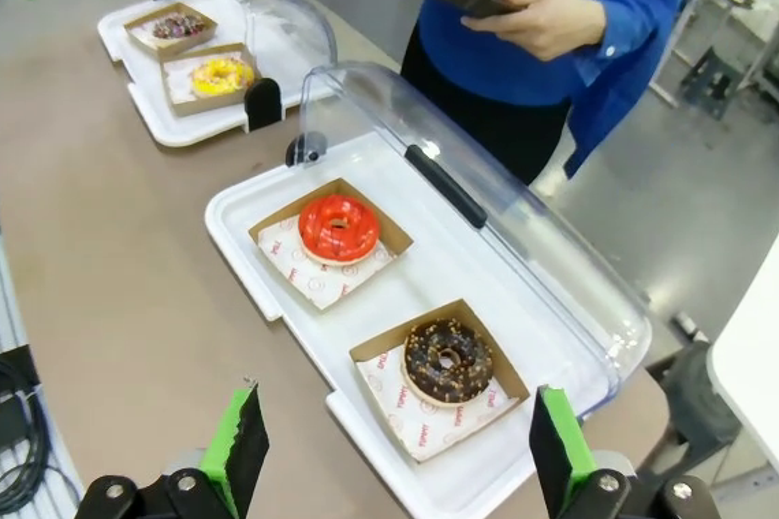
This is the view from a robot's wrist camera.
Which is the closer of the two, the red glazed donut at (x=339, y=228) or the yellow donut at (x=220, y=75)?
The red glazed donut.

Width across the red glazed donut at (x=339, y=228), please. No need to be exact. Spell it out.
Eighty-nine millimetres.

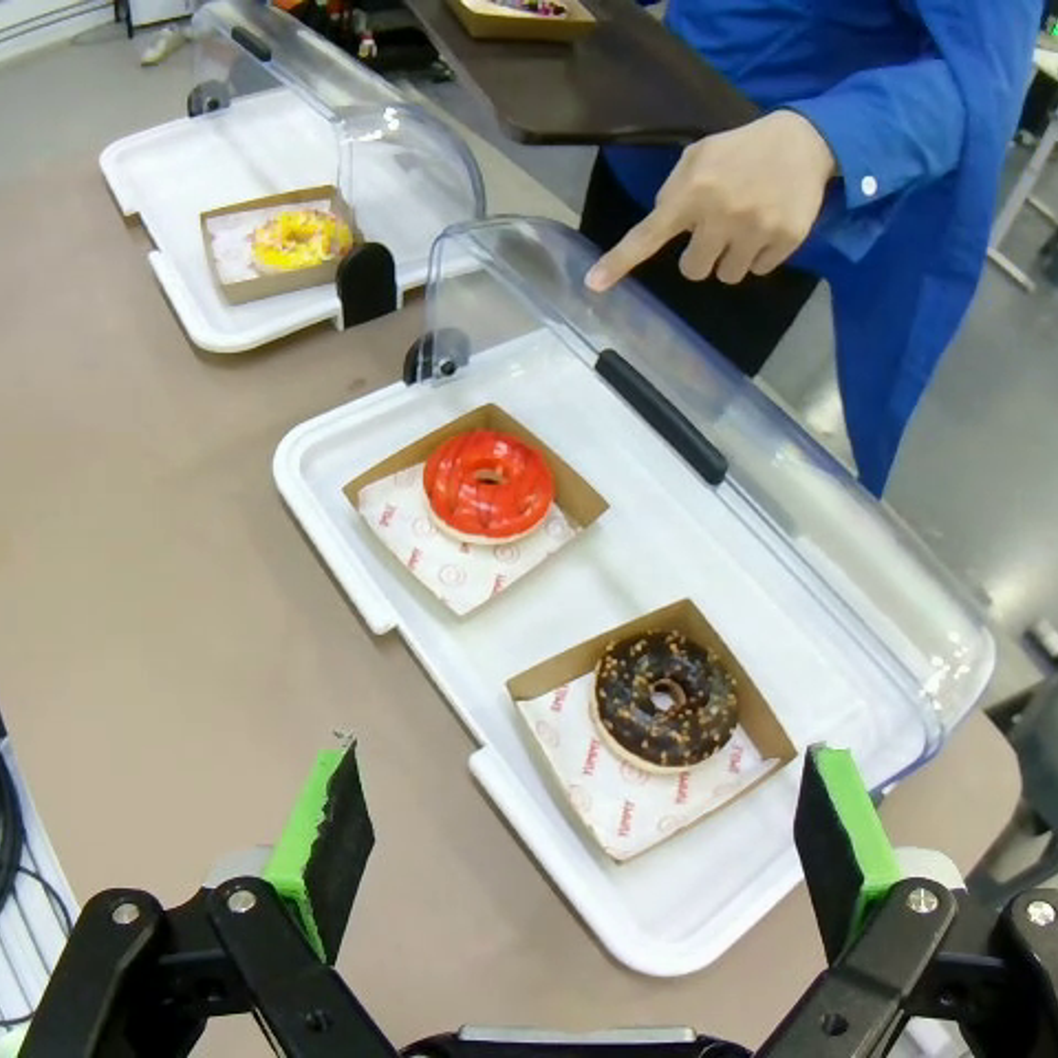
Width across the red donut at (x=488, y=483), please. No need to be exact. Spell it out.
Ninety millimetres.

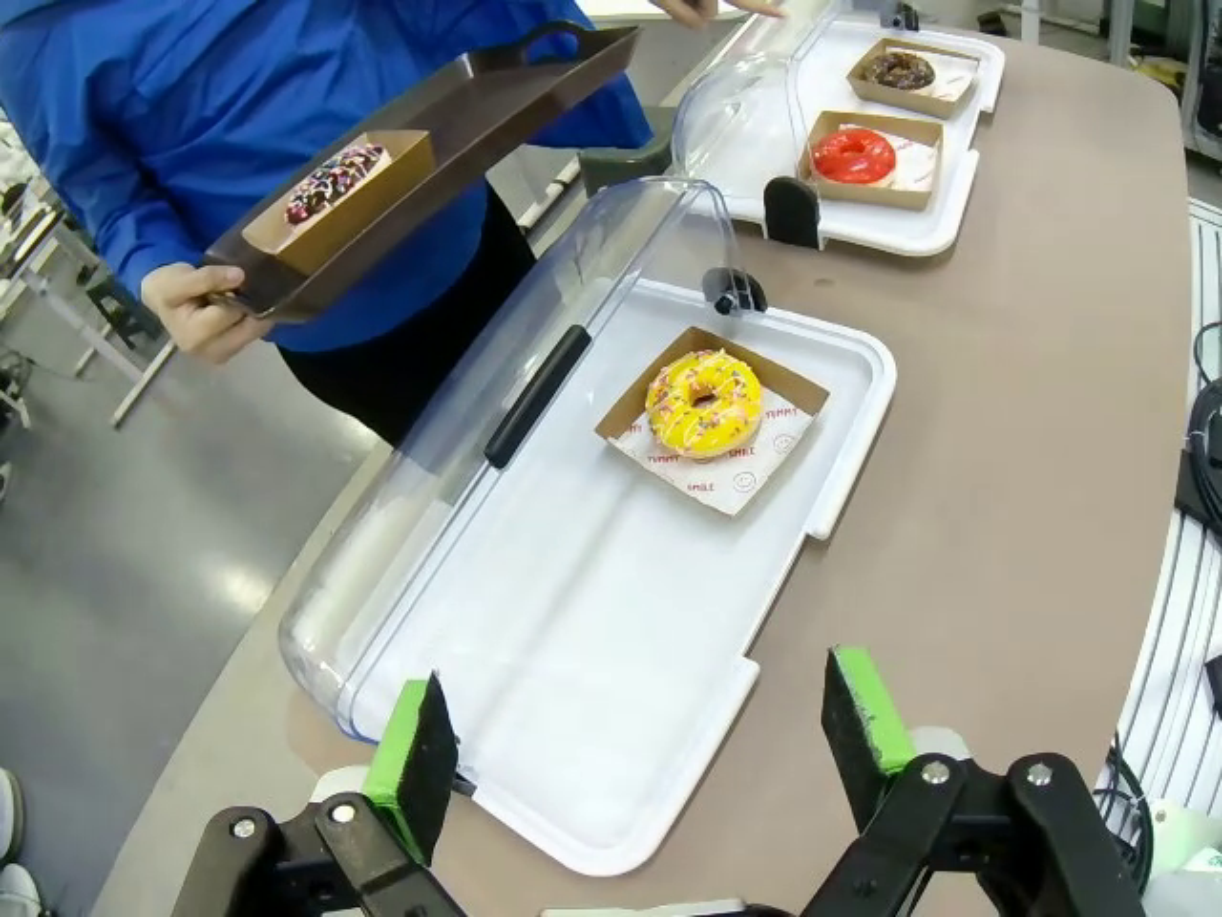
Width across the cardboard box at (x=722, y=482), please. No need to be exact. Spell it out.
One hundred thirty-seven millimetres.

